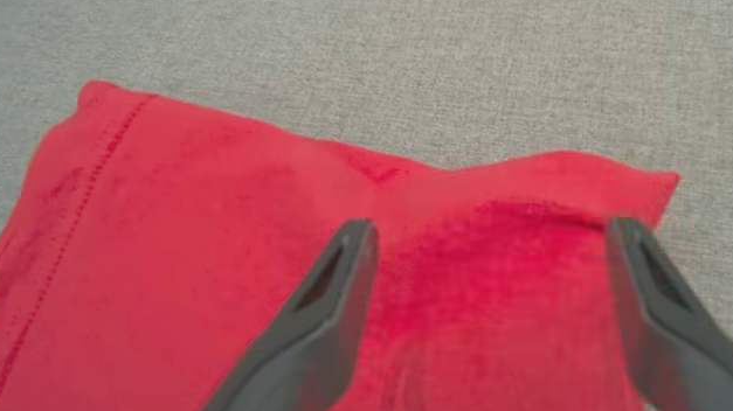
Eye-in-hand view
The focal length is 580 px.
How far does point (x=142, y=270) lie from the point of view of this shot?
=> 0.198 meters
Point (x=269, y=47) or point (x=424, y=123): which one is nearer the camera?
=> Point (x=424, y=123)
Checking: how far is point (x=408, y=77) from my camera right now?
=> 0.232 meters
